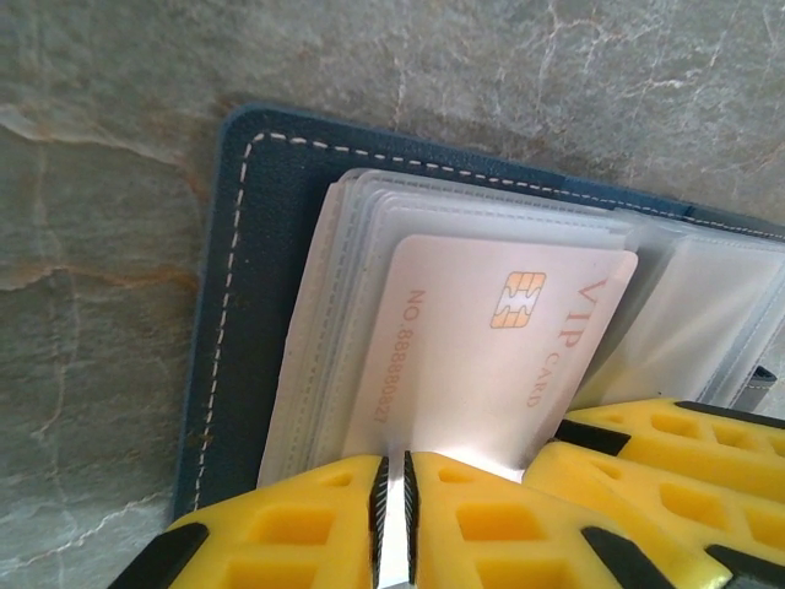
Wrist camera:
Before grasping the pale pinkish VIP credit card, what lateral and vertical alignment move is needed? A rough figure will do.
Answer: right: 2cm, up: 3cm
